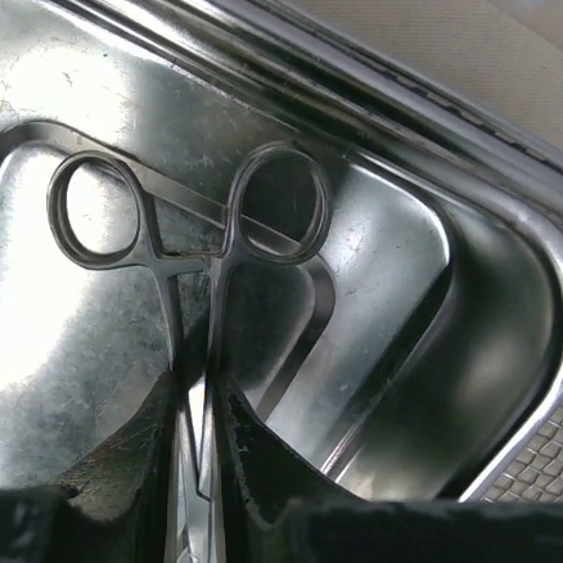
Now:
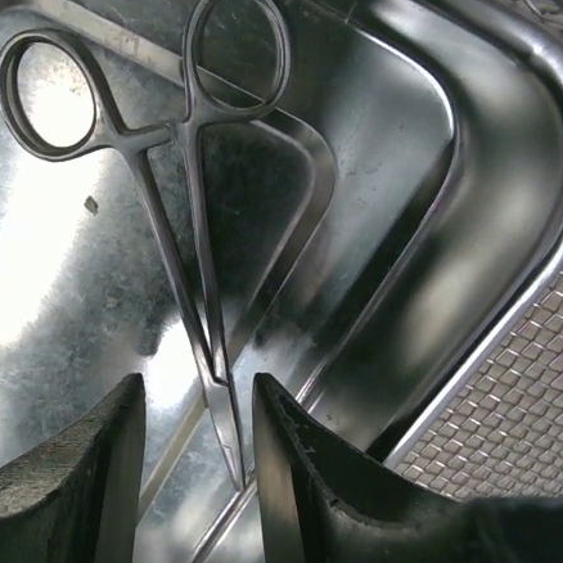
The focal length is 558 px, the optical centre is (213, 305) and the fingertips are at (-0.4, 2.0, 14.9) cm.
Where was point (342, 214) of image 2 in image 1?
[342, 330]
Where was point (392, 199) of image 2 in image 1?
[391, 317]
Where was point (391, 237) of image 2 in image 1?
[390, 352]
